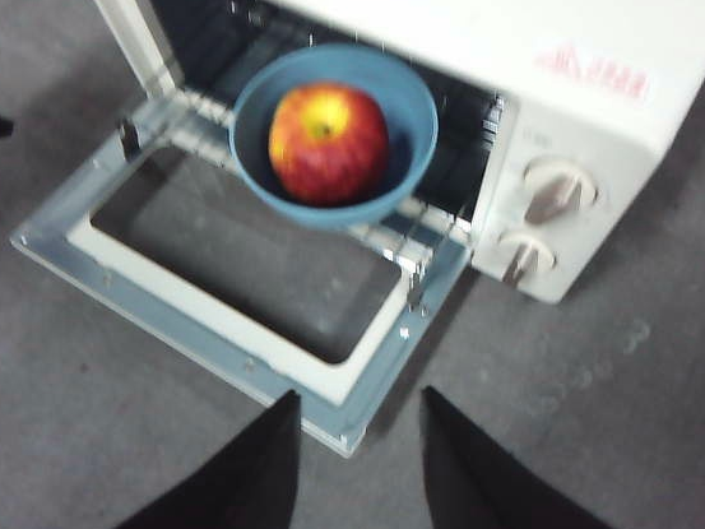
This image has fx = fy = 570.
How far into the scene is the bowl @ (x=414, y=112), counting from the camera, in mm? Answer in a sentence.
Looking through the camera, the bowl @ (x=414, y=112) is about 338 mm away.
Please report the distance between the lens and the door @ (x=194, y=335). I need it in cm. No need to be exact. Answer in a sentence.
The estimated depth of the door @ (x=194, y=335) from the camera is 38 cm.
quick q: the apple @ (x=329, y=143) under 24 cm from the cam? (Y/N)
N
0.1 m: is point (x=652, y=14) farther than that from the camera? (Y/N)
Y
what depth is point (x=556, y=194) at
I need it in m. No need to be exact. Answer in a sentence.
The camera is separated from point (x=556, y=194) by 0.27 m.
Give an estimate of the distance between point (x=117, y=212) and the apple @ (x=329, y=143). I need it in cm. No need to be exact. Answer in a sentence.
From point (x=117, y=212) to the apple @ (x=329, y=143) it is 23 cm.
